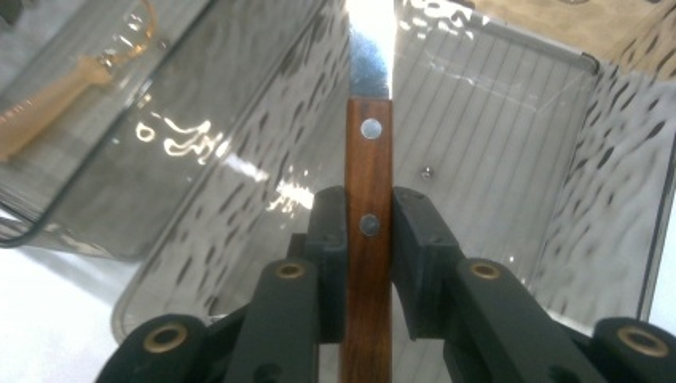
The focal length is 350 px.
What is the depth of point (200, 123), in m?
0.181
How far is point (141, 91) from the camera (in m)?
0.137
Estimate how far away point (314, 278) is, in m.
0.064
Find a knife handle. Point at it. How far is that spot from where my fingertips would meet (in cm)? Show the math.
Where the fingertips would meet: pixel (364, 211), depth ~ 11.2 cm
Knife handle: pixel (31, 115), depth ~ 20.6 cm
Forward = object depth - fingertip depth = 20.6 - 11.2 = 9.4 cm
Right of the fingertips ~ -19.3 cm
Down from the fingertips ~ -5.2 cm
Distance = sqrt(forward**2 + right**2 + down**2) = sqrt(9.4**2 + (-19.3)**2 + (-5.2)**2) = 22.1 cm
